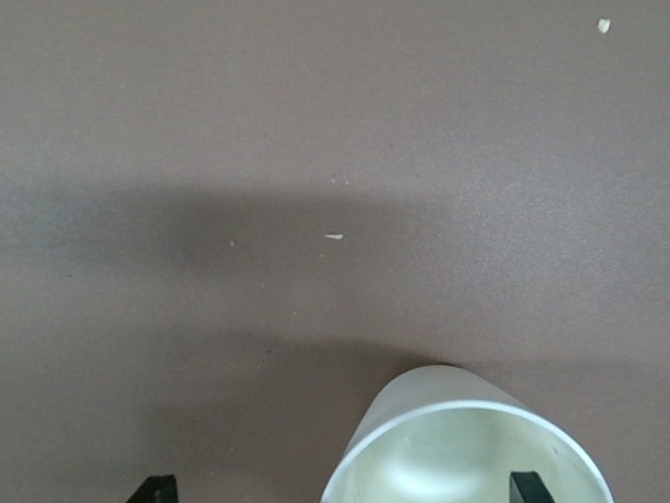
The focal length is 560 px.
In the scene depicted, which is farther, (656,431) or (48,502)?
(48,502)

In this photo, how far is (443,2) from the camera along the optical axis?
207 mm

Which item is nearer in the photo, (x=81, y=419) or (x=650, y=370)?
(x=650, y=370)

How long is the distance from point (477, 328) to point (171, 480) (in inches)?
4.68

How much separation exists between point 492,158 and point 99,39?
153mm

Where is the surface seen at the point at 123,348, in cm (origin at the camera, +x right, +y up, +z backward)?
(-8.1, -3.8, -22.2)

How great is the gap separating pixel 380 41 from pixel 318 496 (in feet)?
0.576

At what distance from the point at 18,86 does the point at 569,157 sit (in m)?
0.209

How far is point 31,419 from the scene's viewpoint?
22.7cm

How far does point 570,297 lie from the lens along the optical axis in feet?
0.674

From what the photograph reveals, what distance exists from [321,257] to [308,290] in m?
0.014

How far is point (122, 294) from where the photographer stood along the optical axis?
8.73 inches

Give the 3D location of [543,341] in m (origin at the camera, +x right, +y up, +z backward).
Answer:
(0.079, -0.034, -0.207)

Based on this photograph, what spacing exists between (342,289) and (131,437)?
102 millimetres

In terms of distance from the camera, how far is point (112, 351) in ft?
0.731

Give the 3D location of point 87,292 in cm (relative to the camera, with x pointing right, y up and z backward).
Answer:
(-9.5, -1.6, -22.3)

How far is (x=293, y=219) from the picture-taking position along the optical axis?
0.215m

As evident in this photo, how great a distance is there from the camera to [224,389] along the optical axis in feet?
0.719

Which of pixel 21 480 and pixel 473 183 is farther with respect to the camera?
pixel 21 480

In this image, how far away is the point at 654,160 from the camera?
0.660 feet

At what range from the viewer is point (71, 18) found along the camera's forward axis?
220 millimetres
